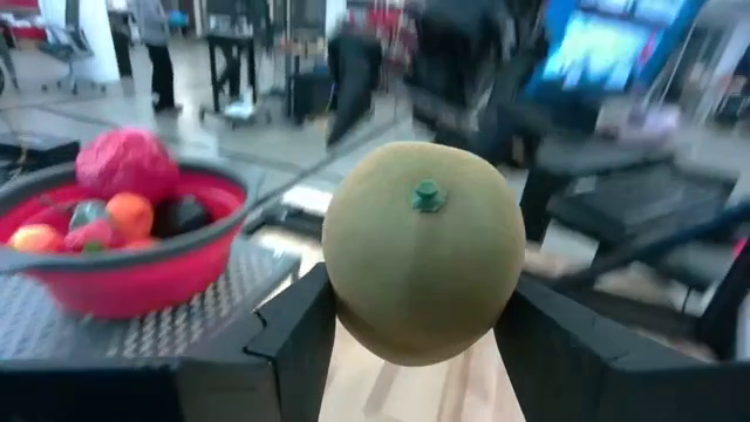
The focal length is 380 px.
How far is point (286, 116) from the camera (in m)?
4.459
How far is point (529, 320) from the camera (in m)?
0.081
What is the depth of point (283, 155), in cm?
349.2
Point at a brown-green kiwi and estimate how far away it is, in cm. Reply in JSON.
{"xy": [423, 253], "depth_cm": 8.2}
